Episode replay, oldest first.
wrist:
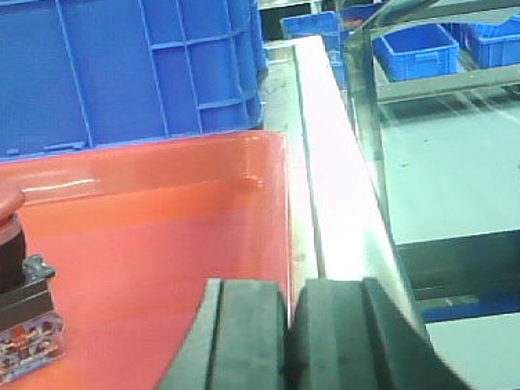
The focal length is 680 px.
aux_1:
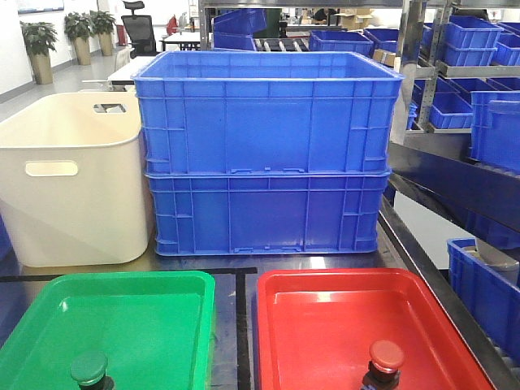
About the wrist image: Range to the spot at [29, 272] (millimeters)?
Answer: 292 mm
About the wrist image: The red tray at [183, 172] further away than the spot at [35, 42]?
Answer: no
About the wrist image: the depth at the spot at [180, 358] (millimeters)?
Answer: 93 mm
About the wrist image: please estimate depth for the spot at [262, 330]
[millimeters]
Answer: 96 mm
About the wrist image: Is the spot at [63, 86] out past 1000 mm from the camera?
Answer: no
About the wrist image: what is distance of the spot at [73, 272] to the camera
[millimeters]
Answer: 378 mm
